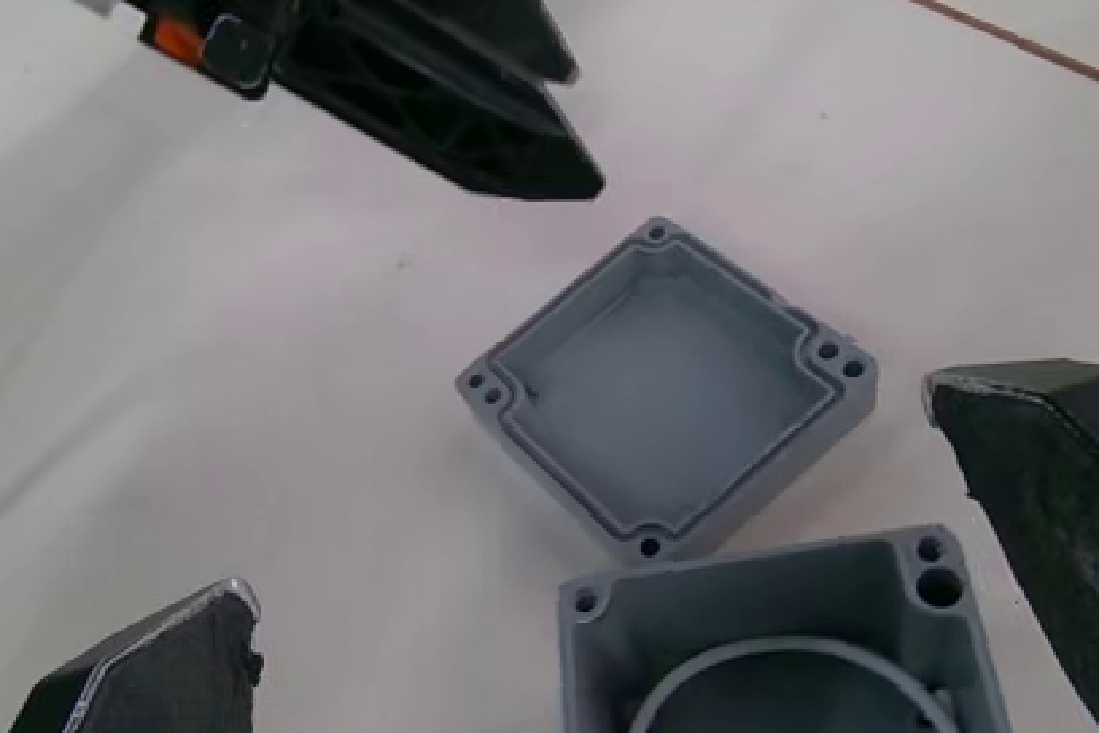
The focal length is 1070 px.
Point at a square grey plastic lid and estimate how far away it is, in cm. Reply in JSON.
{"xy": [666, 392], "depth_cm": 24.7}
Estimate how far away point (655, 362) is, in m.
0.252
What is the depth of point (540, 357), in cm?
25.7
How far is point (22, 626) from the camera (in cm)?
28.9
